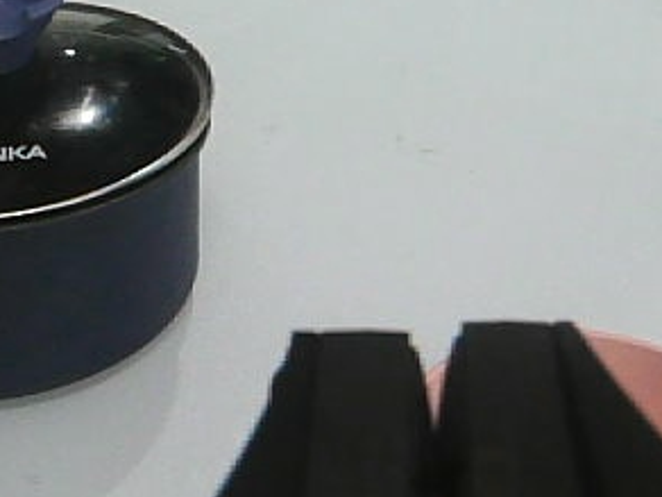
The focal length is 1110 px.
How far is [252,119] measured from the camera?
0.65 m

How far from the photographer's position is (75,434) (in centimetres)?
44.3

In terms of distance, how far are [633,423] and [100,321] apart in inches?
14.62

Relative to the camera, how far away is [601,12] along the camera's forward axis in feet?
2.65

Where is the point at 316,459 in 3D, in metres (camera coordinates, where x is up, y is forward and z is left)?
(-0.016, 0.091, 0.001)

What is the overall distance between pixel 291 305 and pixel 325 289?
0.064ft

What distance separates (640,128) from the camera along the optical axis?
0.67m

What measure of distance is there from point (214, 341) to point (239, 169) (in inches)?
5.57

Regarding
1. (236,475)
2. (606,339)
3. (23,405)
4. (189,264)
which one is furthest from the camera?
(189,264)

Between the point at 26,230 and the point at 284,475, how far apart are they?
330mm

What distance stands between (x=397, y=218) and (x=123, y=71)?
167 mm

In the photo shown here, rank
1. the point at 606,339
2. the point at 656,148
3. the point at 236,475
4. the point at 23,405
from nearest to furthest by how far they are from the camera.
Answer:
the point at 236,475
the point at 606,339
the point at 23,405
the point at 656,148

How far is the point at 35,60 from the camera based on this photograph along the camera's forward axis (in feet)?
1.52

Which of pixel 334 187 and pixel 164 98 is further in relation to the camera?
pixel 334 187

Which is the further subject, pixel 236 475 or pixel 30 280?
pixel 30 280

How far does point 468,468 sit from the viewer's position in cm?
9.3

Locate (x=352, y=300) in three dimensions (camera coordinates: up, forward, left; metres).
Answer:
(-0.023, 0.516, -0.010)

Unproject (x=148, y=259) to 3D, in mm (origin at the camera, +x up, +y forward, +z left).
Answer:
(-4, 452, 72)

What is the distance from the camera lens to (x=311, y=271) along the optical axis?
0.53 meters

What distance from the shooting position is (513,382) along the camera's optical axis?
0.340 feet

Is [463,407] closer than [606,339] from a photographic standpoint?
Yes

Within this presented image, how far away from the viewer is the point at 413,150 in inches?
24.80

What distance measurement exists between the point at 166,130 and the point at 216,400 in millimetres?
109
